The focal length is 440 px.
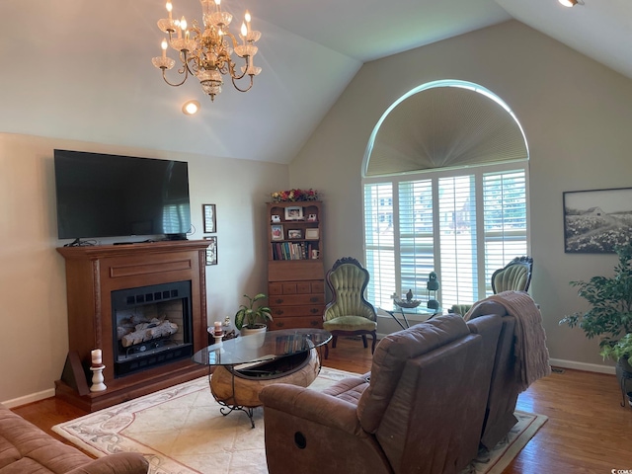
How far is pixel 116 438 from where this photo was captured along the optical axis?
129 inches

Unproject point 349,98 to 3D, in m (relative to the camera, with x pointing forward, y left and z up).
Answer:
(5.96, -0.45, 1.88)

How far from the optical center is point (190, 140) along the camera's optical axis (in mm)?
5191

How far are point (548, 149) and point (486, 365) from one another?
9.65ft

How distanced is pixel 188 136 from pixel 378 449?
4143mm

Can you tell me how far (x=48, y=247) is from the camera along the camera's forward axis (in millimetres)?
4145

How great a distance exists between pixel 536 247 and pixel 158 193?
4.09 metres

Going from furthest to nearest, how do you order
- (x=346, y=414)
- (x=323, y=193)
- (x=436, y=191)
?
(x=323, y=193), (x=436, y=191), (x=346, y=414)

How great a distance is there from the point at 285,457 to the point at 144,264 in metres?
2.71

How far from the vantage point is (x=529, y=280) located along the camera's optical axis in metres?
4.18

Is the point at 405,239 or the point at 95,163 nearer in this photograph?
the point at 95,163

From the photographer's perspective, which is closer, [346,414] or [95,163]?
[346,414]

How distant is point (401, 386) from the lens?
2.03m

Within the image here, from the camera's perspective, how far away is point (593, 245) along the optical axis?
4258 millimetres

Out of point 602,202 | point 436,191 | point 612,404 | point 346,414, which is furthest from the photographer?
point 436,191

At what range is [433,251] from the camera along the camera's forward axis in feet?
17.6

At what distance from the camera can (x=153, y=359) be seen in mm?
4527

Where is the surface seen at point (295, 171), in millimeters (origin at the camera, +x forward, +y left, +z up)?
(6617, 305, 989)

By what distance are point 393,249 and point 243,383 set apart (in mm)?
3006

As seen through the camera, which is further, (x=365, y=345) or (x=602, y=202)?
(x=365, y=345)

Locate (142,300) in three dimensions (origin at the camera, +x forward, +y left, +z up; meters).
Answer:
(4.49, 1.77, -0.65)

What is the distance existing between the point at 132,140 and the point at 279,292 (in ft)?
8.49

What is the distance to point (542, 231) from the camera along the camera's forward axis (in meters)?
4.56
